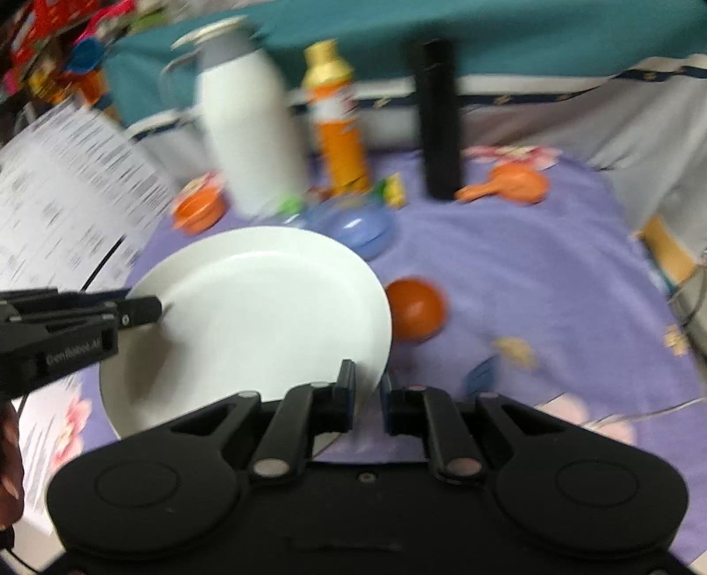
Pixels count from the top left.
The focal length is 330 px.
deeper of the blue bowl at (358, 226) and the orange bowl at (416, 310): The blue bowl
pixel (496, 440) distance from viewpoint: 0.067 m
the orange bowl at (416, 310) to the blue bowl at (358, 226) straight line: 0.146 m
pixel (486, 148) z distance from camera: 0.492 m
